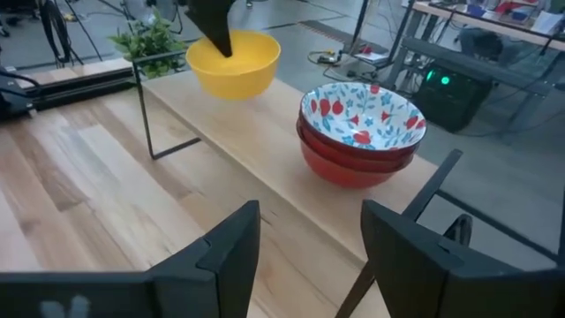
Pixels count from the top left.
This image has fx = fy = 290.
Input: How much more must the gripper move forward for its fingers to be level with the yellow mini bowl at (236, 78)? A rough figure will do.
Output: 24 centimeters
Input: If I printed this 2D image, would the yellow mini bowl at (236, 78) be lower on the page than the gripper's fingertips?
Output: no
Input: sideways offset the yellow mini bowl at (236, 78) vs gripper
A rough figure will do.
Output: 7 centimeters left
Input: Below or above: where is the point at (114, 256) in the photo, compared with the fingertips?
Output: below
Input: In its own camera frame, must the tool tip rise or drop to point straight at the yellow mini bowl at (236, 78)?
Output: up
